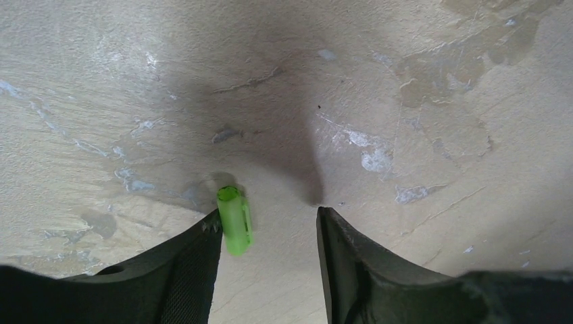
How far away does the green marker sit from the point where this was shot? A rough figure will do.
Approximately 141 millimetres.
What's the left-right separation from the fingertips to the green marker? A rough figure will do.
Left: 20 millimetres.
